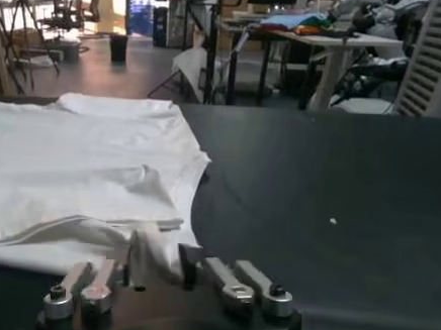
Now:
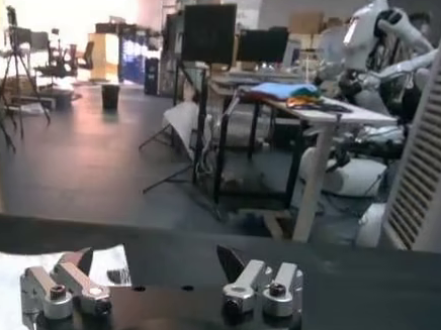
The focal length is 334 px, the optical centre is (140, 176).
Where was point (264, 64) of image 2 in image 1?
[276, 6]
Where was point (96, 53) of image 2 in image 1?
[103, 4]
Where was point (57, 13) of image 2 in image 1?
out of view
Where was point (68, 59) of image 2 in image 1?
[74, 9]
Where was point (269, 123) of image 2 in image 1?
[280, 69]
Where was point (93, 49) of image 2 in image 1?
[99, 0]
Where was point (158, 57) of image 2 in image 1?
[166, 6]
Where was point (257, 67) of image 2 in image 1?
[269, 9]
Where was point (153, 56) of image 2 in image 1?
[161, 5]
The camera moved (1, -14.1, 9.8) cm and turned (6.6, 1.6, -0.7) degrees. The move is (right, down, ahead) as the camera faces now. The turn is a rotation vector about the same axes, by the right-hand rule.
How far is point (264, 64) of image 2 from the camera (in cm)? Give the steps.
In image 1: (276, 6)
Lens distortion: small
Corrected for the turn = (276, 6) rotated by (-6.6, -1.6, 0.7) degrees = (261, 55)
Disparity in y = 55 - 64 = -9 px, too small to triangulate
Depth ≈ 366.4 cm
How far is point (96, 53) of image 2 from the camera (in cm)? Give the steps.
In image 1: (103, 4)
Lens distortion: small
Corrected for the turn = (103, 4) rotated by (-6.6, -1.6, 0.7) degrees = (97, 49)
Disparity in y = 49 - 53 = -4 px, too small to triangulate
Depth ≈ 624.8 cm
